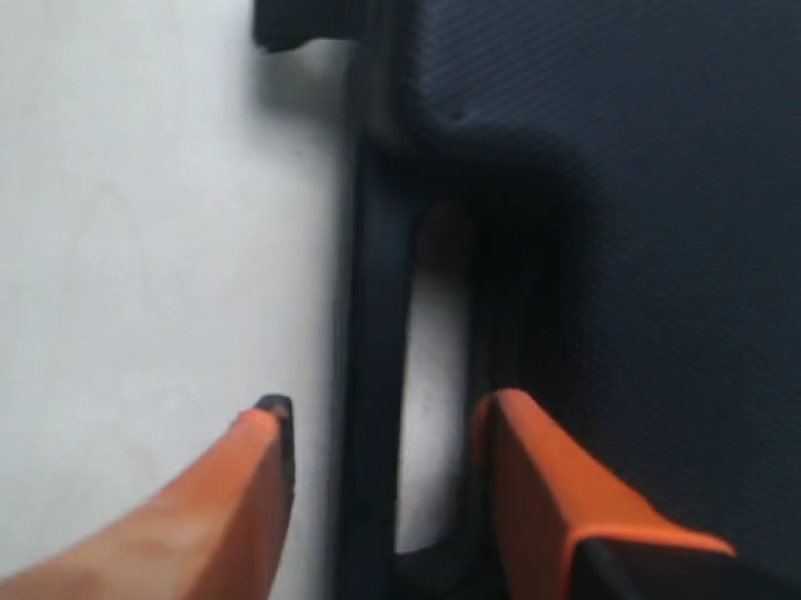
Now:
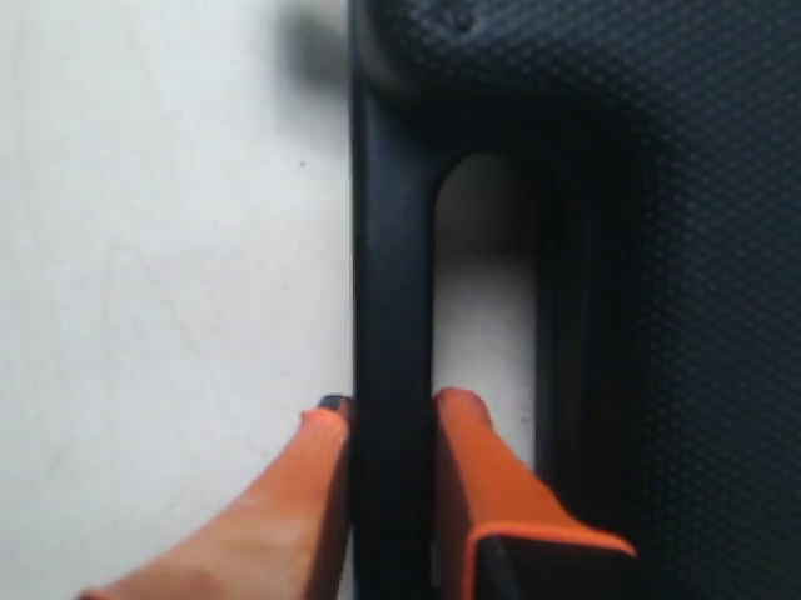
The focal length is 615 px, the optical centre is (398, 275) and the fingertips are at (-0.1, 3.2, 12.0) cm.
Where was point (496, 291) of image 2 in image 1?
[444, 305]
